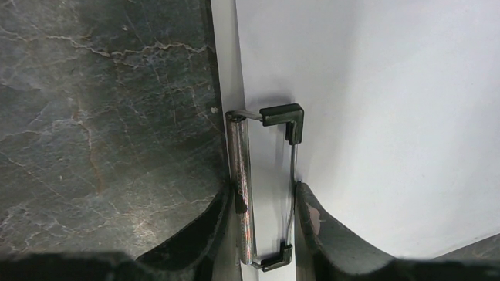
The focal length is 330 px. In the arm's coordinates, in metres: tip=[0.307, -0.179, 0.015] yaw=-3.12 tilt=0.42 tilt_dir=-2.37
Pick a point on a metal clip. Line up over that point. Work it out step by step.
Metal clip: pixel (280, 114)
Spot straight below the gripper: (264, 185)
Error right in the picture ≈ 0.005 m
Error up in the picture ≈ 0.040 m
Picture right, in the arm's axes = (cos(yaw), sin(yaw)) = (cos(-3.12), sin(-3.12)) = (-1.000, -0.022)
Picture up, in the arm's axes = (-sin(yaw), cos(yaw)) = (0.022, -1.000)
Move = error right × picture right + error up × picture up = 0.005 × (-1.000, -0.022) + 0.040 × (0.022, -1.000) = (-0.004, -0.040) m
Target = tip + move = (0.307, -0.179) + (-0.004, -0.040) = (0.303, -0.219) m
Length of the move = √((-0.004)² + (-0.040)²) = 0.040 m
Lined up already (within 0.02 m)? 0.040 ≥ 0.02, so no
